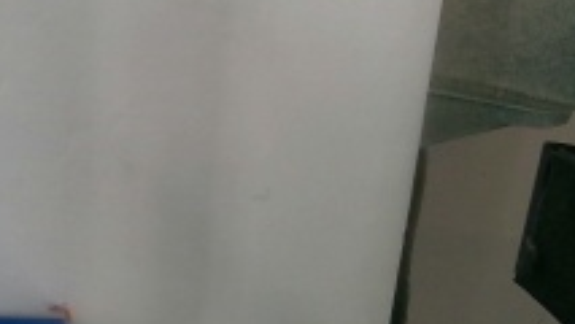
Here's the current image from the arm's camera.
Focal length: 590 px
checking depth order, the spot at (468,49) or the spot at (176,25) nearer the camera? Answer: the spot at (176,25)
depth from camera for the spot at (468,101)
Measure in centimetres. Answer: 34 cm
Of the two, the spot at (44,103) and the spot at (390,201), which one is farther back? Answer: the spot at (390,201)
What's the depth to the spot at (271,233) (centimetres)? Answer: 25 cm
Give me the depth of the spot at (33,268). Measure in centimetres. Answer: 23 cm
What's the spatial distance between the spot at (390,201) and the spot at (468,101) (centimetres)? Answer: 12 cm
